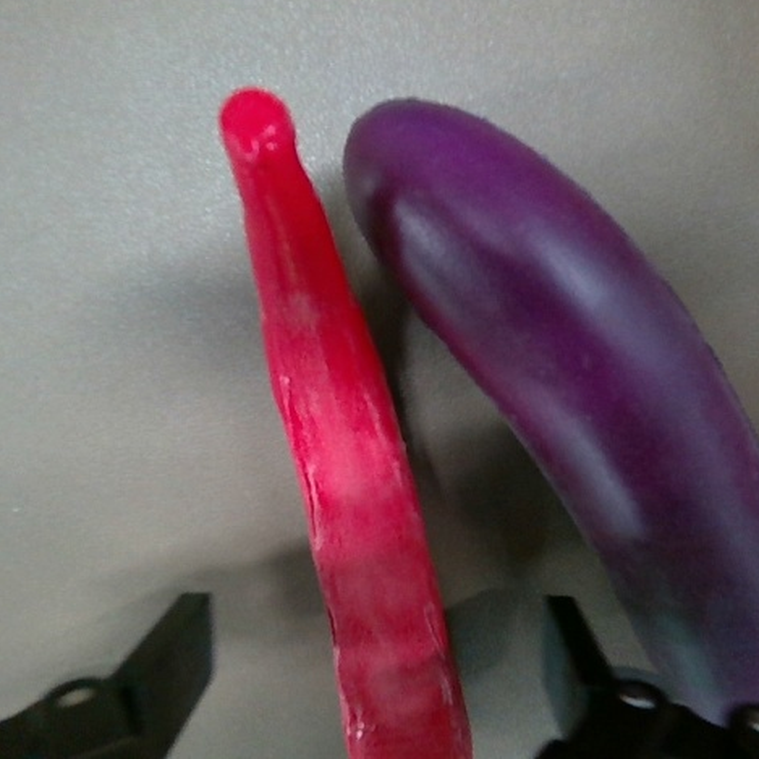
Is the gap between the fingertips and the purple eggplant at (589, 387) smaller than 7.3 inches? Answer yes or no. yes
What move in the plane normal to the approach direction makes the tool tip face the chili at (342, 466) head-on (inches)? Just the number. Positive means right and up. (-0.2, +1.9)
